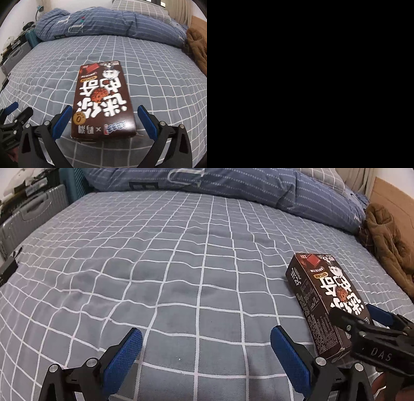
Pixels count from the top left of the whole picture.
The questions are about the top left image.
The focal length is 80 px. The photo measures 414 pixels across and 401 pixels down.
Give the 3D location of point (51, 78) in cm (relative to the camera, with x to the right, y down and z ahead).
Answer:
(-17.3, -1.9, 22.6)

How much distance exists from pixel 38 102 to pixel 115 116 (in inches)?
8.03

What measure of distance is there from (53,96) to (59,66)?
0.135 m

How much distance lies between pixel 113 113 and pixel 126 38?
1.848 ft

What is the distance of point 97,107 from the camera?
0.110 meters

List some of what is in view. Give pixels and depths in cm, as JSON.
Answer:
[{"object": "dark brown snack box", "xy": [102, 102], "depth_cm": 11.6}, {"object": "grey checked bed", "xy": [162, 80], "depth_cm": 20.2}]

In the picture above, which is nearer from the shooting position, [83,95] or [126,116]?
[126,116]

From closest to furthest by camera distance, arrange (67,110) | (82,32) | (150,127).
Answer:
(150,127), (67,110), (82,32)

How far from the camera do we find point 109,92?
126mm

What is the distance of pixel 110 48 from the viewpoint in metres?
0.365

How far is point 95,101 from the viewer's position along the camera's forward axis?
11.7 centimetres

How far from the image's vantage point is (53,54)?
37.1cm

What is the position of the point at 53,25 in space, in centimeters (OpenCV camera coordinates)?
(-51.1, -58.5, 53.1)

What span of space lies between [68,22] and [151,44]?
26.89 inches

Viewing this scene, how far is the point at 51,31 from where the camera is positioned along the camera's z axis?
0.553 m

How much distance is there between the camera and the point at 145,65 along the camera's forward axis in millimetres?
259

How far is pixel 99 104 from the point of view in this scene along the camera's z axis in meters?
0.114

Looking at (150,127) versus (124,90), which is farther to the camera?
(124,90)
